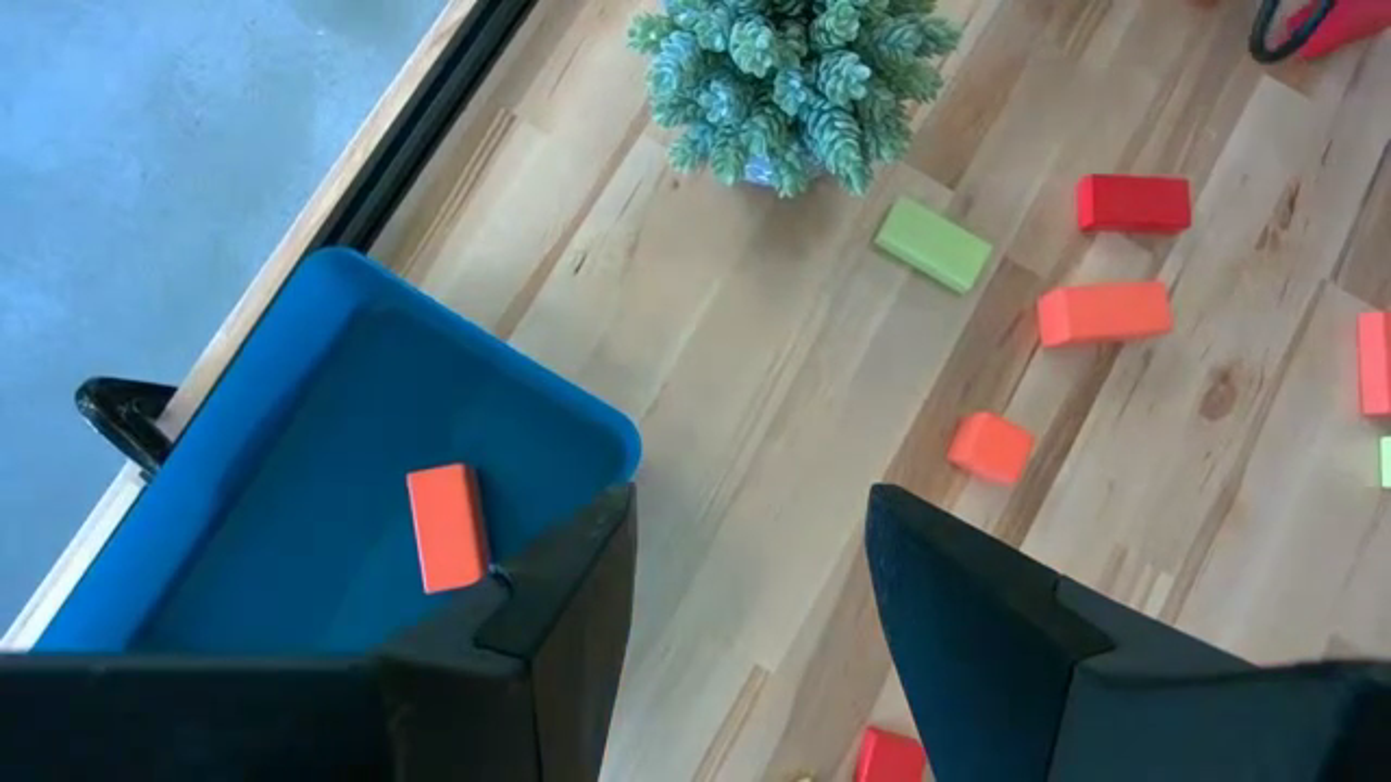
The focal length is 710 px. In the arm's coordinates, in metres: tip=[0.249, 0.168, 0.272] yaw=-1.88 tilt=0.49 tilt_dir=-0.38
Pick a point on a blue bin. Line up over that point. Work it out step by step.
Blue bin: at (257, 563)
Going straight down, the gripper lands at: (703, 505)
Offset right in the image ~ -0.241 m
Offset up in the image ~ -0.030 m
Image right, in the arm's axes = (cos(yaw), sin(yaw)) = (cos(-1.88), sin(-1.88)) = (-0.304, -0.953)
Image up, in the arm's axes = (-sin(yaw), cos(yaw)) = (0.953, -0.304)
Move = offset right * image right + offset up * image up = -0.241 * (-0.304, -0.953) + (-0.030) * (0.953, -0.304) = (0.045, 0.239) m
Target = tip + move = (0.249, 0.168) + (0.045, 0.239) = (0.294, 0.407) m
Distance to move = sqrt(0.045**2 + 0.239**2) = 0.243 m
Lined up already (within 0.02 m)? 0.243 >= 0.02, so no
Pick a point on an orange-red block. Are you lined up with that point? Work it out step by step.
Orange-red block: at (446, 509)
Going straight down, the gripper lands at: (703, 505)
Offset right in the image ~ -0.131 m
Offset up in the image ~ -0.001 m
Image right, in the arm's axes = (cos(yaw), sin(yaw)) = (cos(-1.88), sin(-1.88)) = (-0.304, -0.953)
Image up, in the arm's axes = (-sin(yaw), cos(yaw)) = (0.953, -0.304)
Move = offset right * image right + offset up * image up = -0.131 * (-0.304, -0.953) + (-0.001) * (0.953, -0.304) = (0.039, 0.125) m
Target = tip + move = (0.249, 0.168) + (0.039, 0.125) = (0.288, 0.293) m
Distance to move = sqrt(0.039**2 + 0.125**2) = 0.131 m
Lined up (within 0.02 m)? 0.131 >= 0.02, so no
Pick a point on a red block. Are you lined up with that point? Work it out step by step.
Red block: at (1137, 205)
Going straight down, the gripper lands at: (703, 505)
Offset right in the image ~ 0.258 m
Offset up in the image ~ 0.175 m
Image right, in the arm's axes = (cos(yaw), sin(yaw)) = (cos(-1.88), sin(-1.88)) = (-0.304, -0.953)
Image up, in the arm's axes = (-sin(yaw), cos(yaw)) = (0.953, -0.304)
Move = offset right * image right + offset up * image up = 0.258 * (-0.304, -0.953) + 0.175 * (0.953, -0.304) = (0.088, -0.299) m
Target = tip + move = (0.249, 0.168) + (0.088, -0.299) = (0.337, -0.131) m
Distance to move = sqrt(0.088**2 + (-0.299)**2) = 0.312 m
Lined up (within 0.02 m)? 0.312 >= 0.02, so no
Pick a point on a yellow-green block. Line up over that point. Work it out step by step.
Yellow-green block: at (924, 240)
Going straight down, the gripper lands at: (703, 505)
Offset right in the image ~ 0.127 m
Offset up in the image ~ 0.151 m
Image right, in the arm's axes = (cos(yaw), sin(yaw)) = (cos(-1.88), sin(-1.88)) = (-0.304, -0.953)
Image up, in the arm's axes = (-sin(yaw), cos(yaw)) = (0.953, -0.304)
Move = offset right * image right + offset up * image up = 0.127 * (-0.304, -0.953) + 0.151 * (0.953, -0.304) = (0.105, -0.167) m
Target = tip + move = (0.249, 0.168) + (0.105, -0.167) = (0.354, 0.001) m
Distance to move = sqrt(0.105**2 + (-0.167)**2) = 0.197 m
Lined up already (within 0.02 m)? 0.197 >= 0.02, so no
